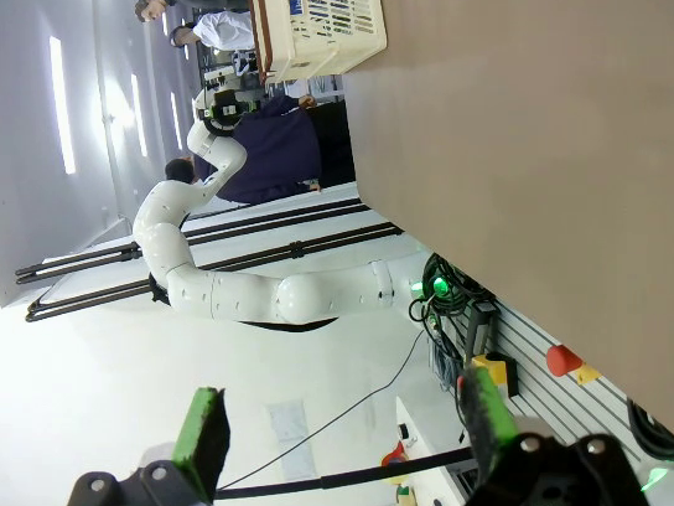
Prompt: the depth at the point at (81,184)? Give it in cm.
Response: ~298.7 centimetres

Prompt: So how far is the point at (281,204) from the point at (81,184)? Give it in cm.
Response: ~196.9 centimetres

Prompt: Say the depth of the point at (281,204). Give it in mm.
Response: ~2025 millimetres

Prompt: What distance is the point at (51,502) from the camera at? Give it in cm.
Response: ~205.2 centimetres

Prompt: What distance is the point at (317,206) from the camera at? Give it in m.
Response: ~1.829 metres

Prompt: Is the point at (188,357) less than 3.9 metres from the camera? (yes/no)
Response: yes

